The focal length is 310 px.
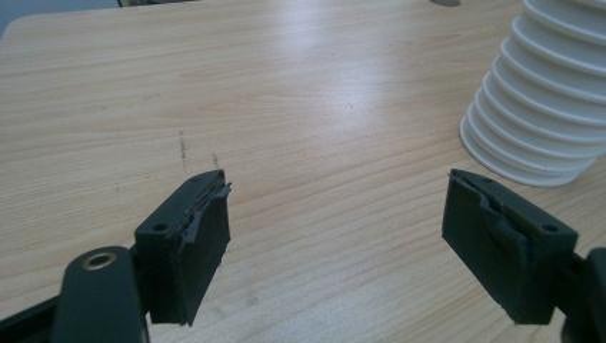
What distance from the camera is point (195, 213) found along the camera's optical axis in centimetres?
7.6

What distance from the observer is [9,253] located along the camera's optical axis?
0.164m

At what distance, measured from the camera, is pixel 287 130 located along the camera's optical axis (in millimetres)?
242

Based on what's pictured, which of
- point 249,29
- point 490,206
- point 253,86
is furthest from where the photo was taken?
point 249,29

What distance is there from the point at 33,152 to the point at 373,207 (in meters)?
0.236

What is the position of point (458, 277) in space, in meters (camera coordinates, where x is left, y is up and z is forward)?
(-0.084, -0.057, 0.167)

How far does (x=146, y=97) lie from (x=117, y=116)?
0.097 ft

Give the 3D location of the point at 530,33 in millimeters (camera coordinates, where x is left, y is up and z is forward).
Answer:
(-129, 79, 175)

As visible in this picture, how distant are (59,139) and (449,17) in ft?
1.496

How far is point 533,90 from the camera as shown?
0.595 feet

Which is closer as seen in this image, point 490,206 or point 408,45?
point 490,206

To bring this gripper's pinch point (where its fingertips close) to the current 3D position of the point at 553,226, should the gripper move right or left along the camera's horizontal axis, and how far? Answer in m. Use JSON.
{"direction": "right", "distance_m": 0.044}

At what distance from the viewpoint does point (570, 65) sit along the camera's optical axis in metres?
0.162

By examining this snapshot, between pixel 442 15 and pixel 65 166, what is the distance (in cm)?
45.9

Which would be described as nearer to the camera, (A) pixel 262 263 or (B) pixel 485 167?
(A) pixel 262 263

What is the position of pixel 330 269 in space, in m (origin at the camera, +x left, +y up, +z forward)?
(-0.015, -0.053, 0.167)

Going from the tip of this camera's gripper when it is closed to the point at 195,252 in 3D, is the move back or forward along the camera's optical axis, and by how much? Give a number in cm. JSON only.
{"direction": "back", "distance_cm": 4.0}

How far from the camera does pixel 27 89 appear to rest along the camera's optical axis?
0.263m

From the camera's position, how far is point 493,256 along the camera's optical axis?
0.252ft

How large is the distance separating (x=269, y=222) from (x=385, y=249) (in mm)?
69

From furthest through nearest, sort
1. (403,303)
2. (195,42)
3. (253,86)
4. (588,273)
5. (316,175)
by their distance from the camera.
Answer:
(195,42) → (253,86) → (316,175) → (403,303) → (588,273)

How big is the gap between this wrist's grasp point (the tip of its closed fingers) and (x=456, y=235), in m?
0.043

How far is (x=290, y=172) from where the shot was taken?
21.3 cm

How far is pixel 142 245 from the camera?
0.065 m

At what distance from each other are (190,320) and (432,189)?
0.179m

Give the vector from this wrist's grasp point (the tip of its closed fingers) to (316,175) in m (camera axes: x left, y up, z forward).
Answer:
(0.001, 0.005, 0.098)
